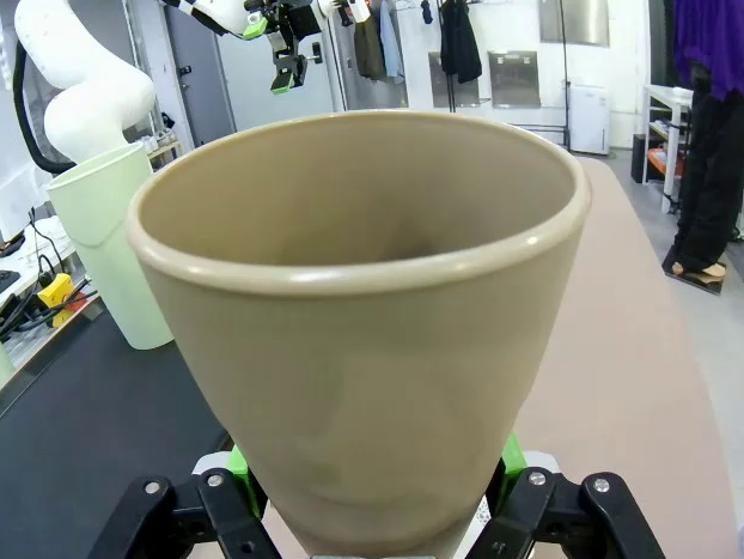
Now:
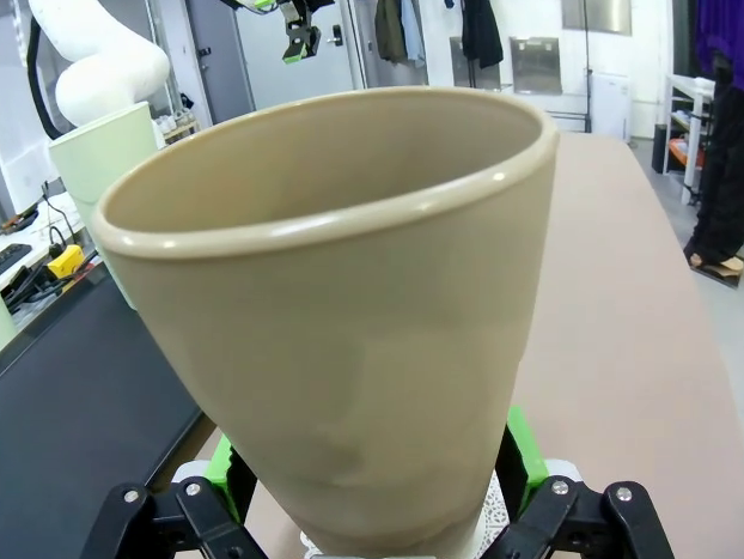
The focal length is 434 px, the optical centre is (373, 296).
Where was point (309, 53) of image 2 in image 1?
[296, 83]
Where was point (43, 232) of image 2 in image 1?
[31, 259]
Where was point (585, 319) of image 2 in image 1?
[574, 349]
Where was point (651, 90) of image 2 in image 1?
[629, 100]
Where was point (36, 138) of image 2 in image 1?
[22, 163]
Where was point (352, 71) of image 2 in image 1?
[332, 88]
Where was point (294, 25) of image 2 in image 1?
[281, 54]
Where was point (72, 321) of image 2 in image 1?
[72, 358]
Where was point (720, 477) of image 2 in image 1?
[704, 493]
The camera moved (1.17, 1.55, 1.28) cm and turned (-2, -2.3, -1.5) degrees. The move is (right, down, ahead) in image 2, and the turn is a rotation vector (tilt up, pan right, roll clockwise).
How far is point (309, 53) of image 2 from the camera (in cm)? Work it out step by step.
Same point in image 1: (296, 83)
Lens distortion: too large to triangulate
Estimated depth ≈ 52.7 cm
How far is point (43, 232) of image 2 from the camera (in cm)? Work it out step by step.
Same point in image 1: (31, 259)
Lens distortion: too large to triangulate
Estimated depth ≈ 85.2 cm
